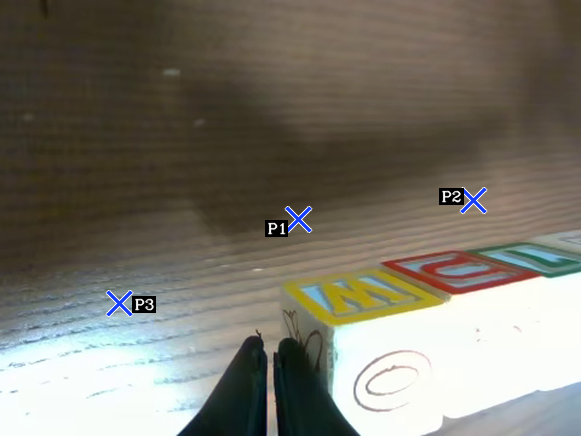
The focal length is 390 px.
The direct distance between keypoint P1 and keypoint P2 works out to eleven centimetres.
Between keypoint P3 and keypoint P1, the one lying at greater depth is keypoint P1.
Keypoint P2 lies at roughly twenty-two centimetres from the camera.
